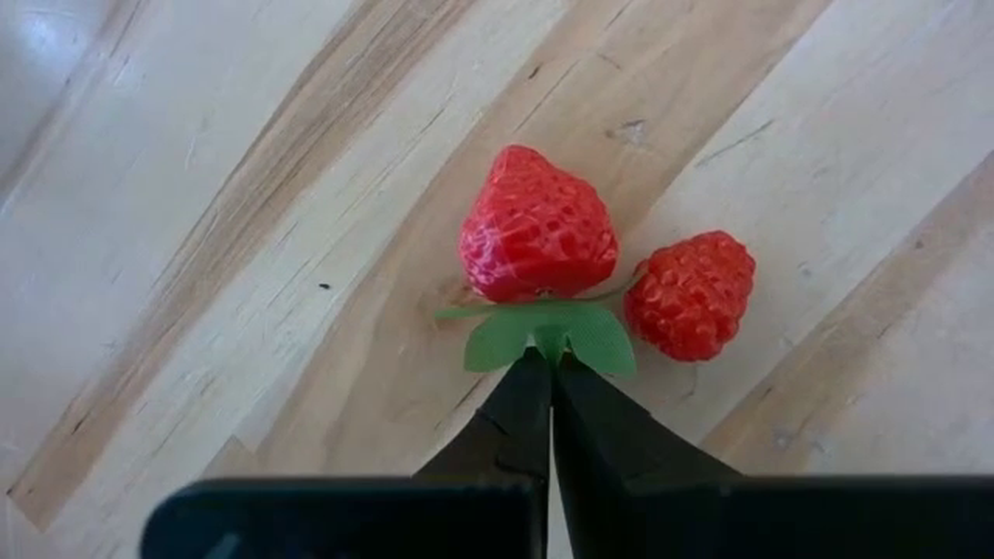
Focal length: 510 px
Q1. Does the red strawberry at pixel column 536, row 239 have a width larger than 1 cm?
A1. Yes

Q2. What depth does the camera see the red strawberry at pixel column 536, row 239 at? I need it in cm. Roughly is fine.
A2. 9

